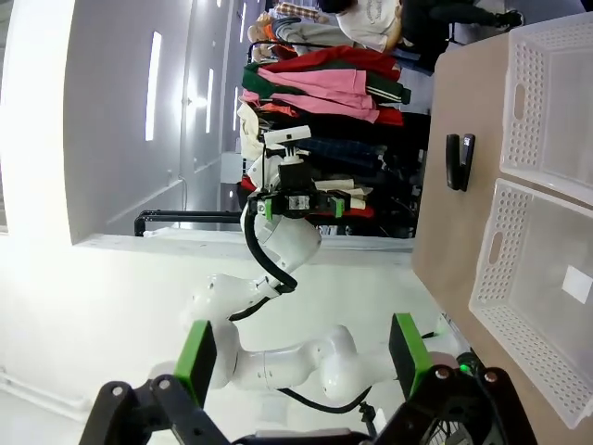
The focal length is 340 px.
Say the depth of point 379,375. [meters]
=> 0.810 meters
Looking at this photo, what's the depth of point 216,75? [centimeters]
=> 495.2 centimeters
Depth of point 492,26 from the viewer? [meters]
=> 1.423 meters
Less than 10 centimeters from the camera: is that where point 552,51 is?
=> no
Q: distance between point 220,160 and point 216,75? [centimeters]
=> 147.0 centimeters
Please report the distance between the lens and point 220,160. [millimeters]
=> 5622 millimeters
